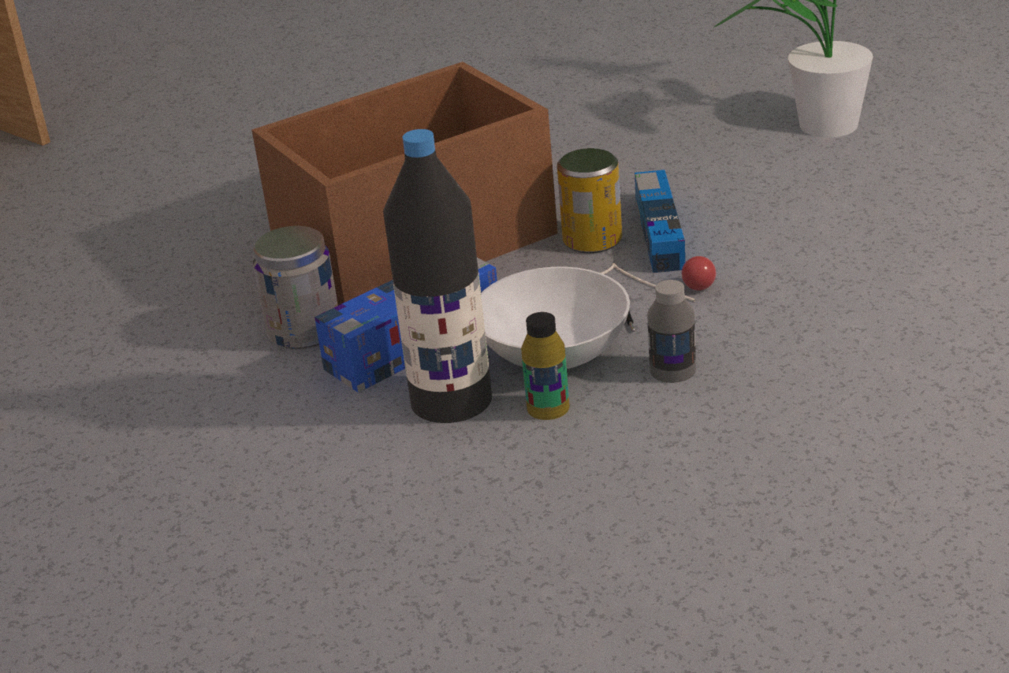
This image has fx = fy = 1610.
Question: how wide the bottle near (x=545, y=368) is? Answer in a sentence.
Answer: The bottle near (x=545, y=368) is approximately 4cm in width.

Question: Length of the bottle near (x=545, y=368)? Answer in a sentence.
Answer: Physically, the bottle near (x=545, y=368) is about 12cm in length.

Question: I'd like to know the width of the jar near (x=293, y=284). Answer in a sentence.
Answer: The jar near (x=293, y=284) has a width of 8cm.

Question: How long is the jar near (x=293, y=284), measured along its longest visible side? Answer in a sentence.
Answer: Based on the photo, the length of the jar near (x=293, y=284) is estimated at 14cm.

